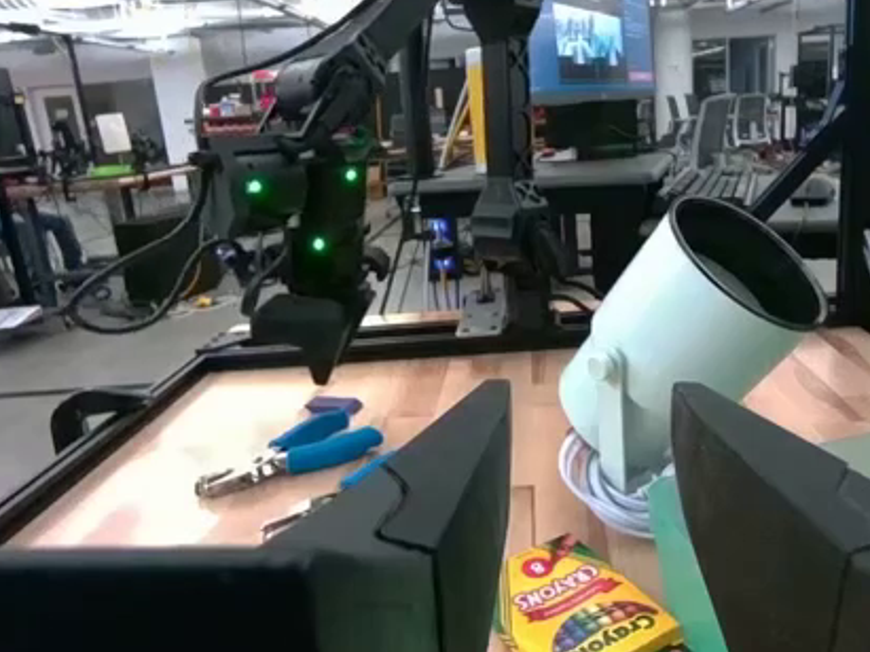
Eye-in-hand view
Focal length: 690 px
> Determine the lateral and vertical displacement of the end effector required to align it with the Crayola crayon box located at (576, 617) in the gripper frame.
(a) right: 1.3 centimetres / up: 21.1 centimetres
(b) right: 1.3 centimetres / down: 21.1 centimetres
b
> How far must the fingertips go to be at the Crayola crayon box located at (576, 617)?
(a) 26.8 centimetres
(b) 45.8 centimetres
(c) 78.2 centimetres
a
